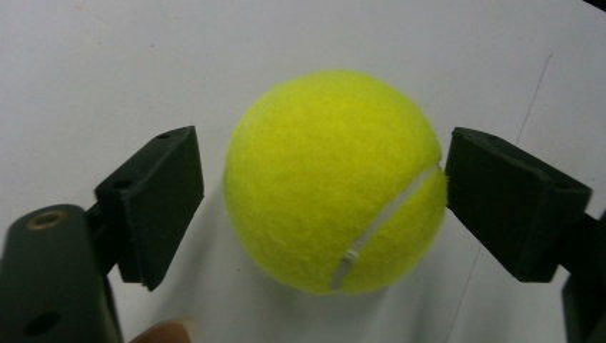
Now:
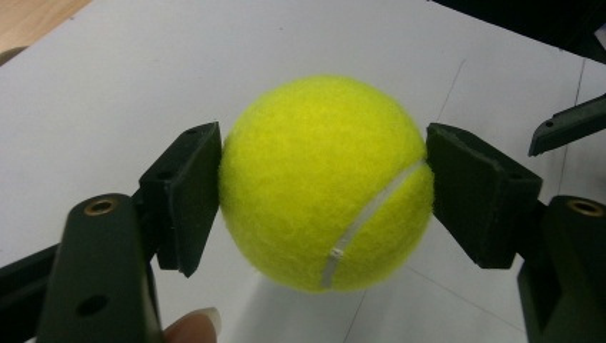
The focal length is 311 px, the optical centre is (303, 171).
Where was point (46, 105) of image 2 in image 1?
out of view
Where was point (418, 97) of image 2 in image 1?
[486, 109]
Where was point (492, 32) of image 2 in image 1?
[587, 15]
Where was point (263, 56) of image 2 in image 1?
[259, 18]
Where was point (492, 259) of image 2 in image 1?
on the gripper
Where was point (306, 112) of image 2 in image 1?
moved
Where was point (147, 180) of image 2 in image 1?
on the gripper
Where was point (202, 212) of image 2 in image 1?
on the gripper
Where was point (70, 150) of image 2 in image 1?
out of view
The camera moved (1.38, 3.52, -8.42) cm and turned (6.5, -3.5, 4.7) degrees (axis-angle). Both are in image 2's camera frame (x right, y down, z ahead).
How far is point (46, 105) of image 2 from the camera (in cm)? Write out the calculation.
Same point in image 1: out of view, so can't triangulate
Depth ~ 21.6 cm
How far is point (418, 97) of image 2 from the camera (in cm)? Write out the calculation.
Same point in image 1: (486, 109)
Lens distortion: small
With the camera's turn undone = (486, 109) rotated by (-6.5, 3.5, -4.7) degrees = (504, 128)
Parallax in x = 504 - 418 = 86 px
Pixels from centre = 504 - 303 = 201 px
Depth = (focal length * move right - pixels from centre * move ahead) / parallax = (311 * 1.38 - 201 * (-8.42)) / 86 = (429.18 - (-1692.42)) / 86 = 2121.6 / 86 = 24.7 cm
